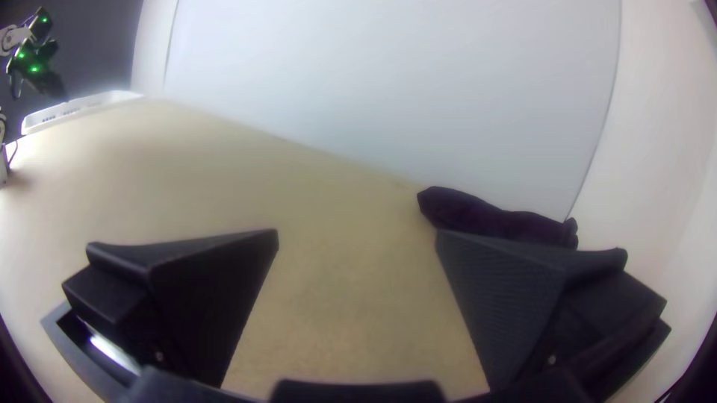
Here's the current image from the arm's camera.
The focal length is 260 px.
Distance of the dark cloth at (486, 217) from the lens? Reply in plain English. The dark cloth at (486, 217) sits 12.8 inches from the camera.
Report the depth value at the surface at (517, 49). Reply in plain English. Relative to the camera, the surface at (517, 49) sits at a depth of 21.7 inches.
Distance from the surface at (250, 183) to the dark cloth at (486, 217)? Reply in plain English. A straight line from the dark cloth at (486, 217) to the surface at (250, 183) would be 14.2 inches long.
